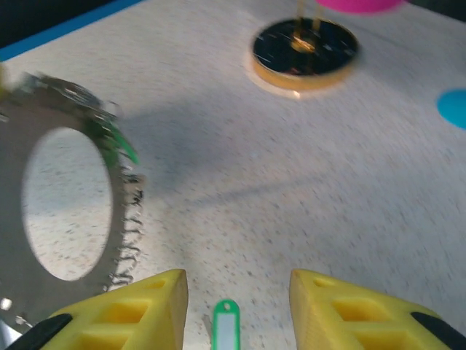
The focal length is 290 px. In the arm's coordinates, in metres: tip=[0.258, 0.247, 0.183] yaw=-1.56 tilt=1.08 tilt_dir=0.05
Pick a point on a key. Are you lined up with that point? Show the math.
Key: pixel (226, 329)
Going straight down, the gripper lands at: (251, 342)
Error right in the image ≈ -0.021 m
Error up in the image ≈ 0.009 m
Image right, in the arm's axes = (cos(yaw), sin(yaw)) = (cos(-1.56), sin(-1.56)) = (0.011, -1.000)
Image up, in the arm's axes = (-sin(yaw), cos(yaw)) = (1.000, 0.011)
Move = error right × image right + error up × image up = -0.021 × (0.011, -1.000) + 0.009 × (1.000, 0.011) = (0.009, 0.021) m
Target = tip + move = (0.258, 0.247) + (0.009, 0.021) = (0.267, 0.268) m
Distance to move = √(0.009² + 0.021²) = 0.023 m
Lined up (within 0.02 m)? 0.023 ≥ 0.02, so no
